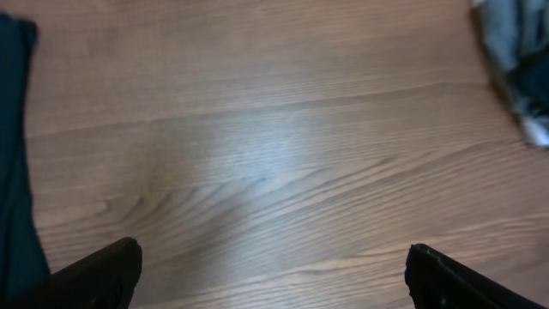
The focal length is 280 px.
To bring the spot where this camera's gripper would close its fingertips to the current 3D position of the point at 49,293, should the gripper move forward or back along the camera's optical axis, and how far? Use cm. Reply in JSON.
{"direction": "back", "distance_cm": 3.6}

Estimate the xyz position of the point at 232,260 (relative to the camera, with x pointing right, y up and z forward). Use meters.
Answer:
(-0.052, -0.128, 0.338)

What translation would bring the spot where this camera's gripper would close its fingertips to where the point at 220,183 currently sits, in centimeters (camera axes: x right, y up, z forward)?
(-6.6, -0.1, 24.9)

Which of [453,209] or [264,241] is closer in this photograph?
[264,241]

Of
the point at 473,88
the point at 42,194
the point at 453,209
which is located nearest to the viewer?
the point at 42,194

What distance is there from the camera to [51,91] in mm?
315

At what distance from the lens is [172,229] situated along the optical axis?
32.7 centimetres

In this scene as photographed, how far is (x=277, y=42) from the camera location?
0.38 m

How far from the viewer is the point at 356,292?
36.6cm

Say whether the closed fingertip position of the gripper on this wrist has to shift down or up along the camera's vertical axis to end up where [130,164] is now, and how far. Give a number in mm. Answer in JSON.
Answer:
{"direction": "up", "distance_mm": 23}

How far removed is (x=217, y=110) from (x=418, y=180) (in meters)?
0.30

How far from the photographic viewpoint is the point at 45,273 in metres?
0.29

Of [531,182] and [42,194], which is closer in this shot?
[42,194]

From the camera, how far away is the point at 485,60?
44.8 centimetres

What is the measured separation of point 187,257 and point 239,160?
131 mm

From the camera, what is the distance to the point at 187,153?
33.9 centimetres

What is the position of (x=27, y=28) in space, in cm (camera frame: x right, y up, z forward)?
(-27.4, 14.0, 30.5)

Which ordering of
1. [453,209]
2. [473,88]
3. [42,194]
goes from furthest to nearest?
1. [473,88]
2. [453,209]
3. [42,194]

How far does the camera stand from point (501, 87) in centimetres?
44.2

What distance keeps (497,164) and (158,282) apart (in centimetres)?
51.6

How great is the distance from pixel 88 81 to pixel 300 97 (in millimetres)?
259

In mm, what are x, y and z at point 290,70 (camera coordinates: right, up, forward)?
(20, 114, 377)

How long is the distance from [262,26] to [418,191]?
320 millimetres

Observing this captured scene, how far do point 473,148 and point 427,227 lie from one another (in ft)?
0.48

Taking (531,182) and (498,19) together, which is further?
(531,182)

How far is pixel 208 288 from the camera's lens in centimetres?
32.9

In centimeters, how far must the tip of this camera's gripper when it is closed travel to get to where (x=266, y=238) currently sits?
26.3
